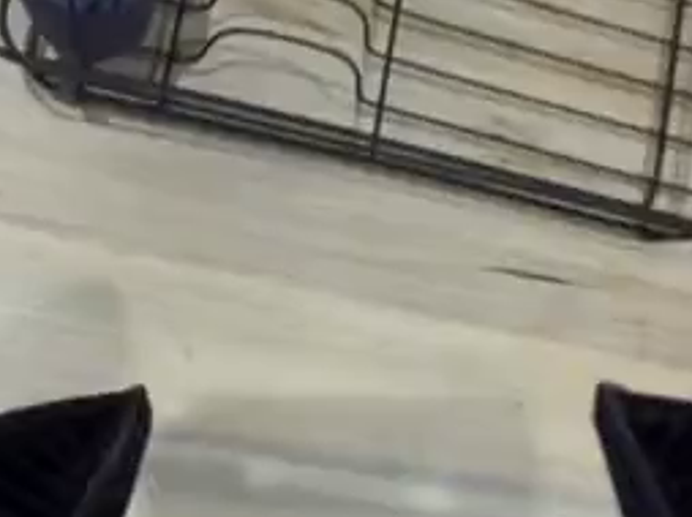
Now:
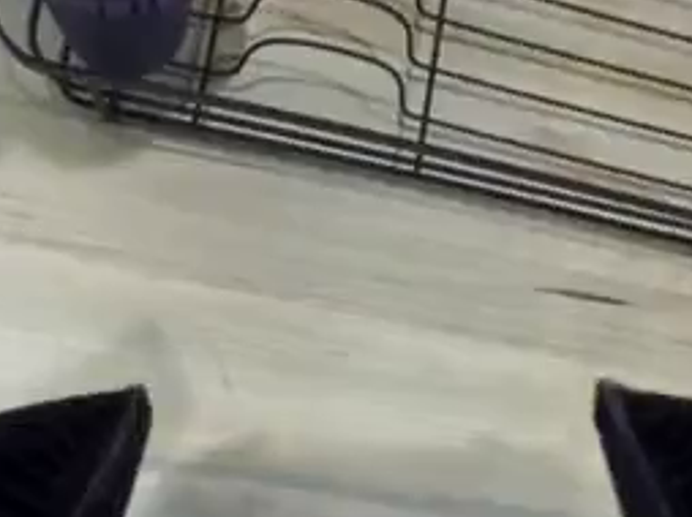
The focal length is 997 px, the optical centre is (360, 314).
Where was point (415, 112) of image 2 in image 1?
[371, 100]
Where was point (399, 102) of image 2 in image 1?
[356, 89]
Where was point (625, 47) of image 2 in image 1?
[573, 39]
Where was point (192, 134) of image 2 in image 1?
[157, 116]
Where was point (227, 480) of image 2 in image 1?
[189, 446]
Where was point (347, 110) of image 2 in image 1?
[307, 96]
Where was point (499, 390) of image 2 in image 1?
[447, 364]
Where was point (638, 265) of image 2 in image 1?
[580, 247]
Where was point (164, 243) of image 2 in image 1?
[131, 221]
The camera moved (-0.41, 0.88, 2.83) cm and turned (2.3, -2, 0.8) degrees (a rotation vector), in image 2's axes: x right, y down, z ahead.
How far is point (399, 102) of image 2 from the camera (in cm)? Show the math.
Same point in image 1: (356, 89)
Lens distortion: small
With the camera's turn undone = (356, 89) rotated by (-2.3, 2, -0.8) degrees = (388, 130)
Shift in y = 130 - 102 = 28 px
Pixels from centre = 130 - 314 = -184 px
Depth = (focal length * move down - pixels from centre * move ahead) / shift = (997 * 0.88 - (-184) * 2.83) / 28 = (877.36 - (-520.72)) / 28 = 1398.08 / 28 = 49.9 cm
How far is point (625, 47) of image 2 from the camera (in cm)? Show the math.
Same point in image 1: (573, 39)
Lens distortion: small
With the camera's turn undone = (573, 39) rotated by (-2.3, 2, -0.8) degrees = (604, 76)
Shift in y = 76 - 47 = 29 px
Pixels from centre = 76 - 314 = -238 px
Depth = (focal length * move down - pixels from centre * move ahead) / shift = (997 * 0.88 - (-238) * 2.83) / 29 = (877.36 - (-673.54)) / 29 = 1550.9 / 29 = 53.5 cm
